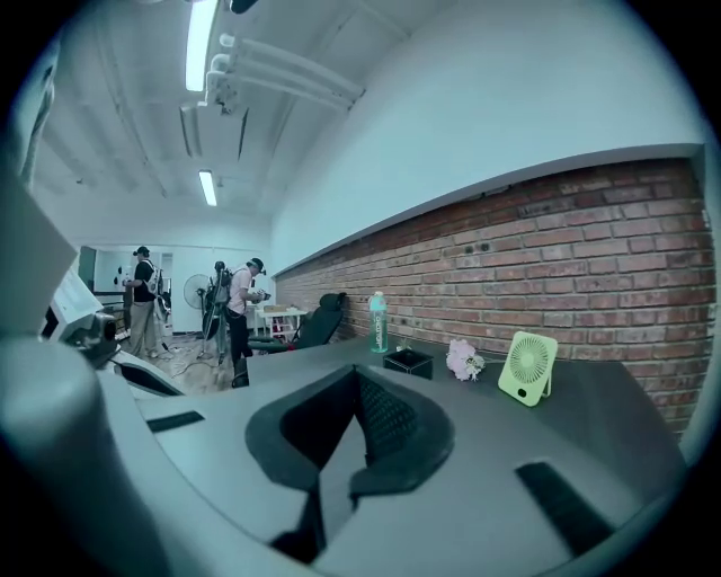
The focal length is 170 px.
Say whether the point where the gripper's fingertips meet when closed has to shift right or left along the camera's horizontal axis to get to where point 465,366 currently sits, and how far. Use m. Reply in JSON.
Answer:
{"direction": "right", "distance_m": 0.327}

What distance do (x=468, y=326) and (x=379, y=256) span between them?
2.363ft

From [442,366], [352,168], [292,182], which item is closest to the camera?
[442,366]

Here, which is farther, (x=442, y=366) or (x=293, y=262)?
(x=293, y=262)

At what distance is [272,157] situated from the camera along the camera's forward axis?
220.4 cm

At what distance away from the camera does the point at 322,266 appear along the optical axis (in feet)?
6.250

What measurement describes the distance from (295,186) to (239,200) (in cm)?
200.9

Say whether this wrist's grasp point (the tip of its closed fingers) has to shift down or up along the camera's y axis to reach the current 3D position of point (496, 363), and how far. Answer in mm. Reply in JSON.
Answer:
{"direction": "down", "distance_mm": 233}

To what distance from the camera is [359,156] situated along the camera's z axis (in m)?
1.122

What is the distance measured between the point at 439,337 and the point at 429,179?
77.9 centimetres

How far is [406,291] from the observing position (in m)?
0.992

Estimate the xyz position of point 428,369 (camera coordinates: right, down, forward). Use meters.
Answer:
(0.162, 0.199, 0.363)

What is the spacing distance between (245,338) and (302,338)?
3.860 feet

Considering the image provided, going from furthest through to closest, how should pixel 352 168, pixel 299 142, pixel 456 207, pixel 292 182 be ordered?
pixel 292 182
pixel 299 142
pixel 352 168
pixel 456 207

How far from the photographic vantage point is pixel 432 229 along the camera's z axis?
84.9cm

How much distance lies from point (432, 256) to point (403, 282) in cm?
23.4

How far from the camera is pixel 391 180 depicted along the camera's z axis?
34.95 inches

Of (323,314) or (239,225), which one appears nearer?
(323,314)

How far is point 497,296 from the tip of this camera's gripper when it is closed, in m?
0.762

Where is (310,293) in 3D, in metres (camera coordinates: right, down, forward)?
(-0.663, 0.114, 2.203)

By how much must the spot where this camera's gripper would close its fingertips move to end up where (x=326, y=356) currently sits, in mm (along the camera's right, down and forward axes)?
(-144, 263, 603)

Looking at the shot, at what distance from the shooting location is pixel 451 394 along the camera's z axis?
0.376 meters

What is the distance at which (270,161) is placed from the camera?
90.50 inches

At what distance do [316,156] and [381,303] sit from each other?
216.7cm

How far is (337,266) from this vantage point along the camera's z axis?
164.8cm

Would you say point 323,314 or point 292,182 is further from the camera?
point 292,182

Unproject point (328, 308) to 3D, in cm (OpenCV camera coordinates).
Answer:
(-27.7, 20.2, 145.1)
